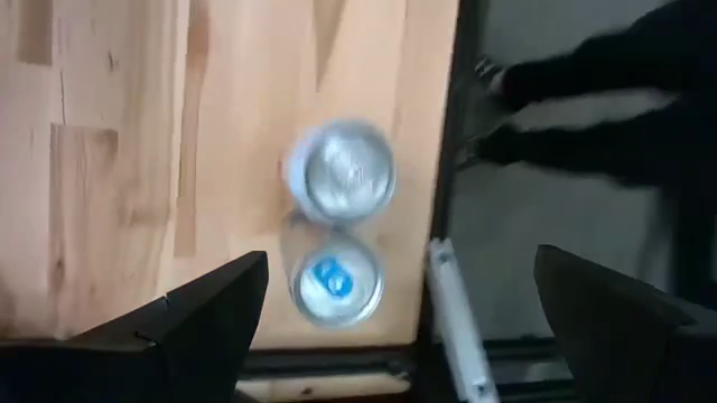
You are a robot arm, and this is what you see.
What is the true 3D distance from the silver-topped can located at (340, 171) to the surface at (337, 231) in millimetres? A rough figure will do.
33mm
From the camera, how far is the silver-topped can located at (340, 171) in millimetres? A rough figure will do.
202mm
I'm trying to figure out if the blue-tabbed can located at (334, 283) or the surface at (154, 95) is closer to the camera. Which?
the blue-tabbed can located at (334, 283)
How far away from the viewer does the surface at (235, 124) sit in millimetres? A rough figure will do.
297mm
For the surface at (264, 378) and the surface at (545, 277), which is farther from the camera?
the surface at (264, 378)
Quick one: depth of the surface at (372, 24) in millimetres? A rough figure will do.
316mm
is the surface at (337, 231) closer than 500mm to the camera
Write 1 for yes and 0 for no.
1
